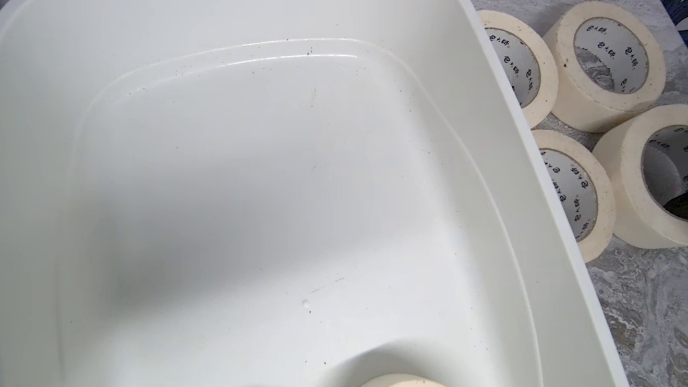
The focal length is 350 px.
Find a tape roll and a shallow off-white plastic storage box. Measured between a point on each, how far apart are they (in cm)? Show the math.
Tape roll: at (604, 48), depth: about 36.9 cm
Shallow off-white plastic storage box: at (270, 216), depth: about 29.0 cm
Difference across the image: about 38.1 cm
Depth difference = 36.9 - 29.0 = 7.9 cm
Total distance = sqrt(difference across the image^2 + depth difference^2) = sqrt(38.1^2 + 7.9^2) = 38.9 cm
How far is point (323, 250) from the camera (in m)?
0.289
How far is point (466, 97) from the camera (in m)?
0.273
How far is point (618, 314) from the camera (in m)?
0.315
